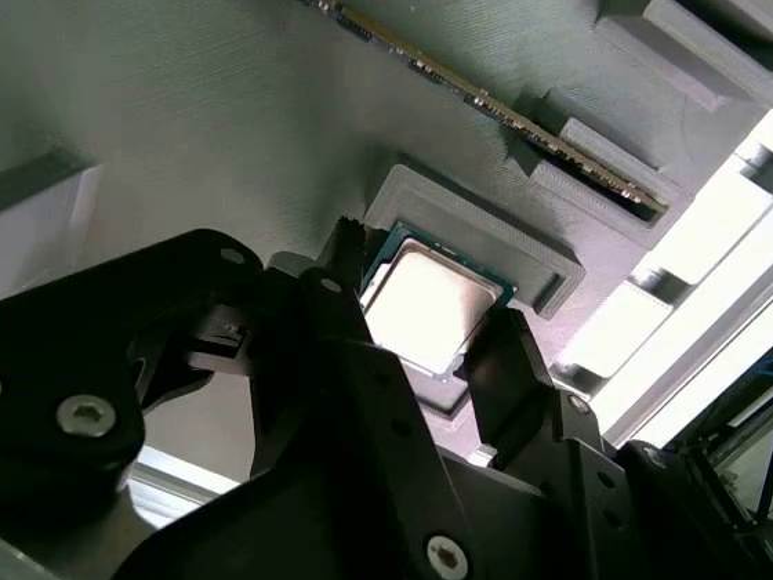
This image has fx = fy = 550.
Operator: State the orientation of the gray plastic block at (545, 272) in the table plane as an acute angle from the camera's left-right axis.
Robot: Roughly 28 deg.
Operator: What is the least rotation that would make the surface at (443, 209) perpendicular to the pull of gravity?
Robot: Roughly 7 deg.
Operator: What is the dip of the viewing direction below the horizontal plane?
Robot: Roughly 60 deg.
